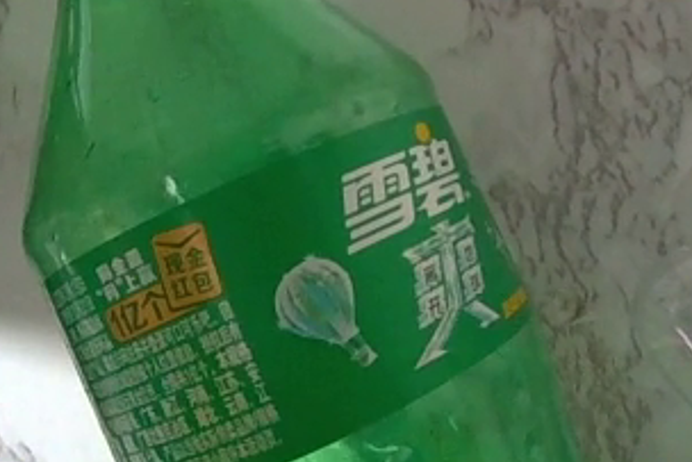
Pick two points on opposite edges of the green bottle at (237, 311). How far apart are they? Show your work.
True size ≈ 5.4 cm
Opposite edges: (86, 382), (479, 198)
Size in the image = √((479 − 86)² + (382 − 198)²) = 434 px
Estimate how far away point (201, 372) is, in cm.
9.9
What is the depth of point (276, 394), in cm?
9.9
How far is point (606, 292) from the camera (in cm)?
15.8
